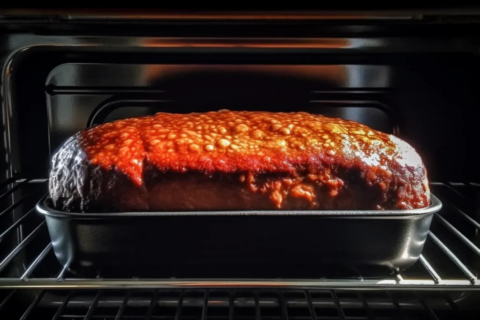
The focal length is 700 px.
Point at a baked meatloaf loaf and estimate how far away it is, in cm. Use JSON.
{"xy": [236, 165], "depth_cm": 45.6}
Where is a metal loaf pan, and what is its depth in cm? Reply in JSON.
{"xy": [238, 241], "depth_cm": 44.5}
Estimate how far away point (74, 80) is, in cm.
53.8
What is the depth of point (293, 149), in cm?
46.4
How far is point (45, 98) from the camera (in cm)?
54.0
